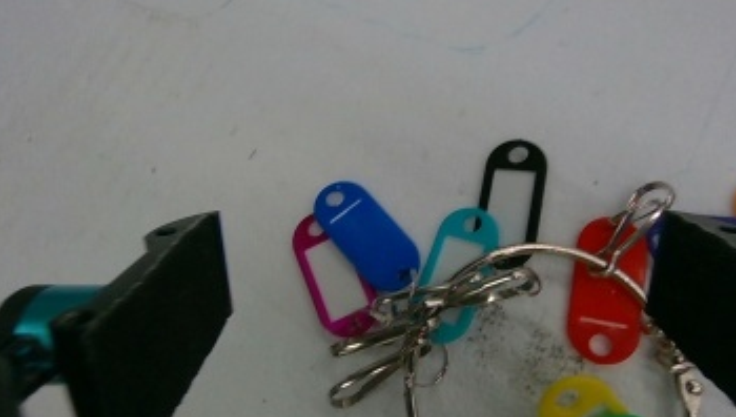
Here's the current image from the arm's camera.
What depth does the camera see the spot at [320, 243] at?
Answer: 17.0 centimetres
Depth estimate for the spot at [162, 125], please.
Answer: 20.2 centimetres
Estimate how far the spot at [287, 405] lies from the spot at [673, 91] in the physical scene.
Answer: 17.8 centimetres
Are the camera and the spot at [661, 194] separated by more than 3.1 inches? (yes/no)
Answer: yes
